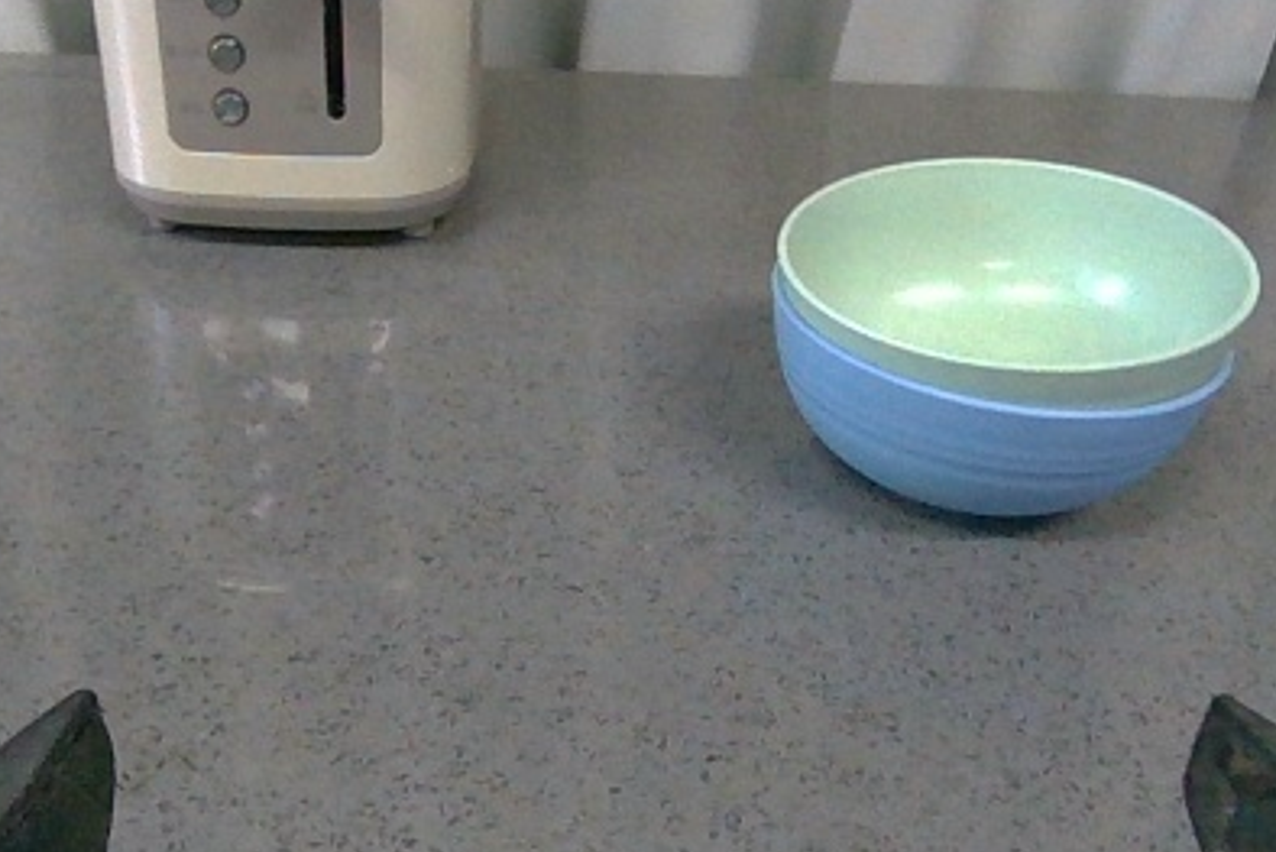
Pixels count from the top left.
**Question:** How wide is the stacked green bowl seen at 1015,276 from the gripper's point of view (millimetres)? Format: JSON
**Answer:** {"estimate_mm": 121}

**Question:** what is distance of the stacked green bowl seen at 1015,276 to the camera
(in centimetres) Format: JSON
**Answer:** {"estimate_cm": 44.3}

